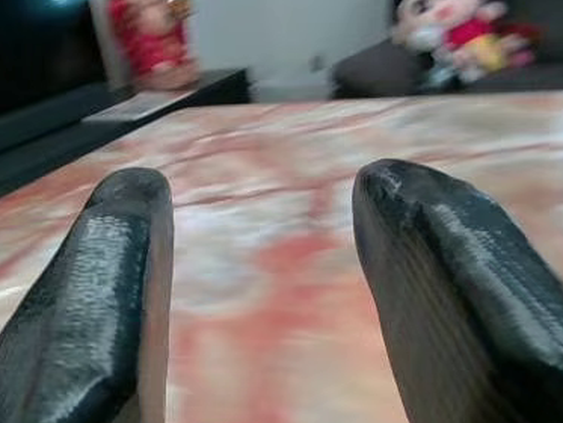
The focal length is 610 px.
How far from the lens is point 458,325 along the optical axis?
64 mm

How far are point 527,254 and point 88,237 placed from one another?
48mm

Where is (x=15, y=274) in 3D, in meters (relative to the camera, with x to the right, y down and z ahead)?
(-0.213, 0.050, 0.465)

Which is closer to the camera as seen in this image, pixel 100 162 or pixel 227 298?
pixel 227 298

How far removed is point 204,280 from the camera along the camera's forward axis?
1.322ft

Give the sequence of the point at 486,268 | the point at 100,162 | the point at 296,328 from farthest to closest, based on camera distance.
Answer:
the point at 100,162 → the point at 296,328 → the point at 486,268

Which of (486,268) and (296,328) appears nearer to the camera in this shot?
(486,268)

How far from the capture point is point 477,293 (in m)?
0.06

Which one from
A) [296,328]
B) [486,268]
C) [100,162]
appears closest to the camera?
[486,268]

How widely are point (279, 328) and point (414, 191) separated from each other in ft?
0.88

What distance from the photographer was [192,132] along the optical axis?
0.77 m

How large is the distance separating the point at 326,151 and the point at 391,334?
52.3 centimetres

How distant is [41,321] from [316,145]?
57.9cm

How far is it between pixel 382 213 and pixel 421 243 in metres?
0.01

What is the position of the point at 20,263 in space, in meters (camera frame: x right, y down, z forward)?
(-0.217, 0.043, 0.482)

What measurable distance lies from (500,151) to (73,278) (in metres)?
0.52

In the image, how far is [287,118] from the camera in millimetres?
744

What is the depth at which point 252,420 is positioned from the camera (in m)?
0.27

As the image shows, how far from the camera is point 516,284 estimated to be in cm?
6.3

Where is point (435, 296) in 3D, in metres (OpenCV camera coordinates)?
(0.017, 0.009, 0.069)

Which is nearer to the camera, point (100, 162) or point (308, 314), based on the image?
point (308, 314)

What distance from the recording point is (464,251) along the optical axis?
0.220 ft

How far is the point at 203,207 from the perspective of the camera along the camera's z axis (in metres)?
0.52
